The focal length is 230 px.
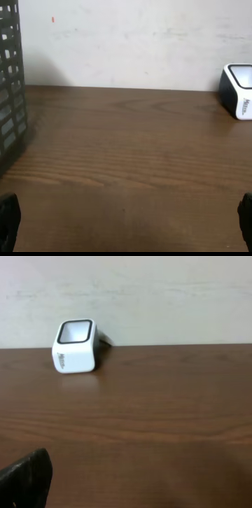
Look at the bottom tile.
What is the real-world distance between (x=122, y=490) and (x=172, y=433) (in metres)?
0.108

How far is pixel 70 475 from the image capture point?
29.8cm

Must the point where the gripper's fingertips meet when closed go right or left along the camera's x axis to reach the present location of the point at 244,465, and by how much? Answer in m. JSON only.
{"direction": "right", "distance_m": 0.133}

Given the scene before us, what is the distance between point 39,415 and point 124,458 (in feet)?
0.599

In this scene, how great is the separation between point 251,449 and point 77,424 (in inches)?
10.30

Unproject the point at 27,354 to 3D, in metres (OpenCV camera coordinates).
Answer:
(-0.257, -0.074, 0.648)

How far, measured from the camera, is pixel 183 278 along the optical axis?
0.488 m

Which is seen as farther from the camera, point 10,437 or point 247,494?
point 10,437

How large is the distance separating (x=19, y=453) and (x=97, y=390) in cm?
16.9

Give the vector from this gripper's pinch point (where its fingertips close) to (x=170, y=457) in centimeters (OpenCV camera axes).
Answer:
(4.5, 6.5, 20.2)

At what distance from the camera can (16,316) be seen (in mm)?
627

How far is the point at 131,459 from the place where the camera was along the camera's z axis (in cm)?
30.3

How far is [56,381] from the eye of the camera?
0.503 meters

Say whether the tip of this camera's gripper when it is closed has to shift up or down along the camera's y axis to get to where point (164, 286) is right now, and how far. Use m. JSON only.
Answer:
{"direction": "up", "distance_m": 0.251}

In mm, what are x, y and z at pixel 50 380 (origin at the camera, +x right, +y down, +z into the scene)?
(-156, -4, 509)

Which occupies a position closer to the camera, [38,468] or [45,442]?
[38,468]

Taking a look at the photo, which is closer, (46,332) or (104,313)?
(104,313)

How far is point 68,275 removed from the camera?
54.0 centimetres

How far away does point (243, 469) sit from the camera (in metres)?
0.261

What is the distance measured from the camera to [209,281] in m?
0.482

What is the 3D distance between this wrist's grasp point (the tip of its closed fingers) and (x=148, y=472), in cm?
20.5

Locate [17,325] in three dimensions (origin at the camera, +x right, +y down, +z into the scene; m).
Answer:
(-0.279, -0.148, 0.642)

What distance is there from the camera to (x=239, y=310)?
0.504 meters

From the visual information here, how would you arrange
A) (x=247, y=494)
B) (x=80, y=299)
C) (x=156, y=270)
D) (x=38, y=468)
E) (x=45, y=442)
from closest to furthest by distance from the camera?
1. (x=38, y=468)
2. (x=247, y=494)
3. (x=45, y=442)
4. (x=156, y=270)
5. (x=80, y=299)

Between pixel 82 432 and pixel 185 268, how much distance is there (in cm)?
39.5

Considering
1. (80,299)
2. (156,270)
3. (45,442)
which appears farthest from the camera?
(80,299)

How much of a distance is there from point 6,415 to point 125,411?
0.669ft
